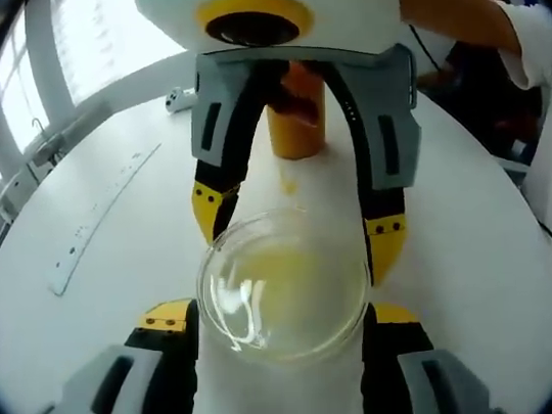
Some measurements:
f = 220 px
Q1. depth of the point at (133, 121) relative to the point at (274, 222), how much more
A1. That's about 331 millimetres.

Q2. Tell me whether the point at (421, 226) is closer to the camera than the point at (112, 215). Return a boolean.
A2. True

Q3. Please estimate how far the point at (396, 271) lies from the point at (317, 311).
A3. The distance is about 66 millimetres.

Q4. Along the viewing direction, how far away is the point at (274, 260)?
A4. The depth is 160 millimetres.

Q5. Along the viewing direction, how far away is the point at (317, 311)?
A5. Roughly 129 millimetres from the viewpoint.

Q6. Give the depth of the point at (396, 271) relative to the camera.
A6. Around 138 millimetres.

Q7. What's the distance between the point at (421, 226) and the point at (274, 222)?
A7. Around 133 millimetres, point to point.

